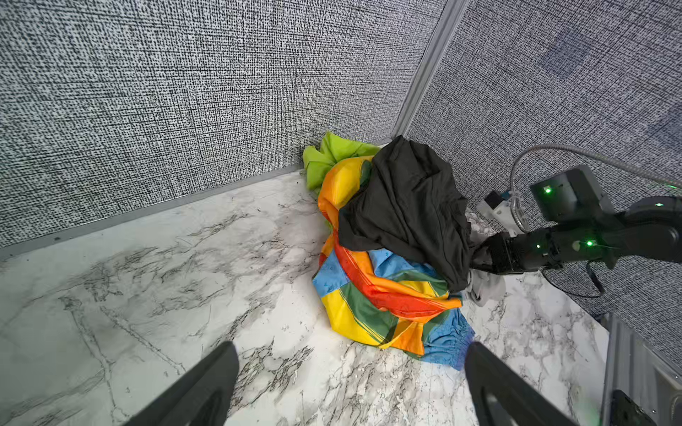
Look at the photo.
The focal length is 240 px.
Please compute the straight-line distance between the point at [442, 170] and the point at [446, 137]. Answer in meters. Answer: 0.401
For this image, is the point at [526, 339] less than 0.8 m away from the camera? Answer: Yes
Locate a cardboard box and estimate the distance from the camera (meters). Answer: No cardboard box in this image
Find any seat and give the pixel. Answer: Not in frame
